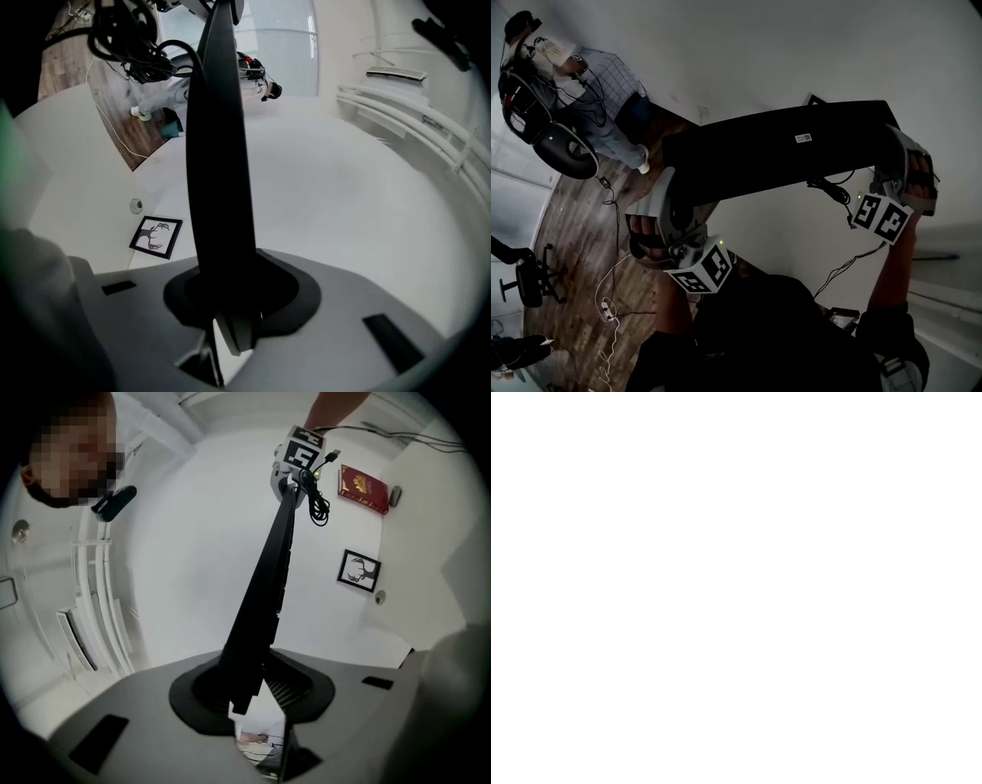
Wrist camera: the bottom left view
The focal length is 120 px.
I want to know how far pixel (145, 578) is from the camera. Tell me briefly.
Roughly 85.8 cm from the viewpoint.
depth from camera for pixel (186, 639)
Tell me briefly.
82.3 cm, roughly.
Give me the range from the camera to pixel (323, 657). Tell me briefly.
It's 53.3 cm away.
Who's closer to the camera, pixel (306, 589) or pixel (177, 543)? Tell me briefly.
Closer: pixel (306, 589)
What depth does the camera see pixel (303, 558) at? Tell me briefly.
Pixel (303, 558) sits about 49.5 cm away.
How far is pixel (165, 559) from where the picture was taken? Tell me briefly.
Somewhere near 73.6 cm.
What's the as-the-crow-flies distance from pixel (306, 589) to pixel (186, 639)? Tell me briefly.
About 91.7 cm.
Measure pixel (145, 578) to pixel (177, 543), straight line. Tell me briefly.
Roughly 52.5 cm.
